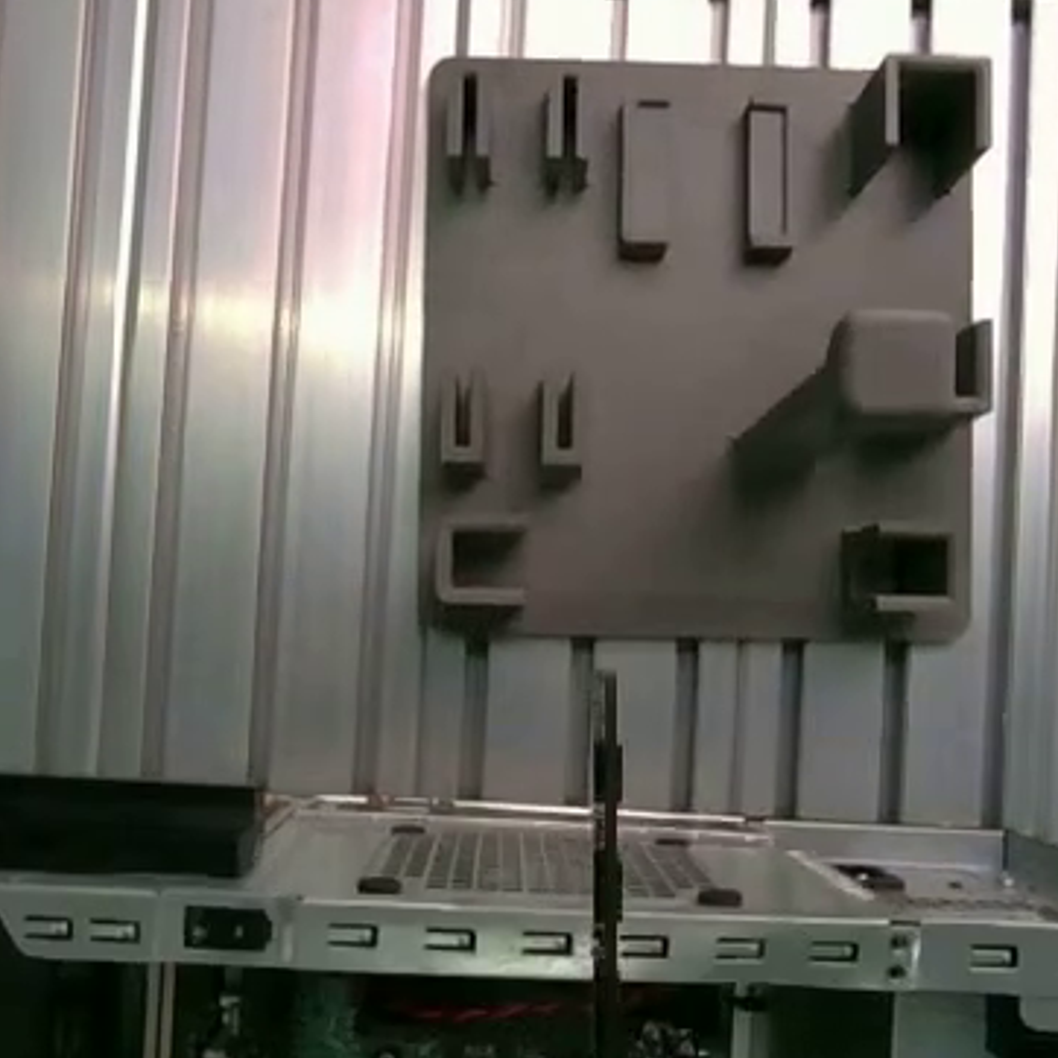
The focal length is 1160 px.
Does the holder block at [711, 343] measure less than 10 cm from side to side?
no

